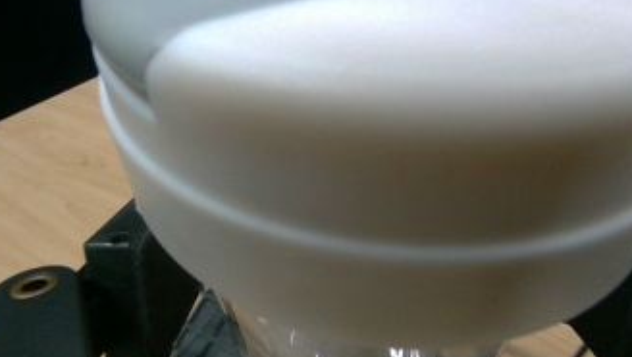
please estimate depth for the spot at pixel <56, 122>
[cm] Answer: 45.6 cm
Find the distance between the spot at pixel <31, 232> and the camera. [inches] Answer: 13.0 in
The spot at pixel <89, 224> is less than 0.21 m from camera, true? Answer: no
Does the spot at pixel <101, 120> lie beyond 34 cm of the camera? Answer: yes
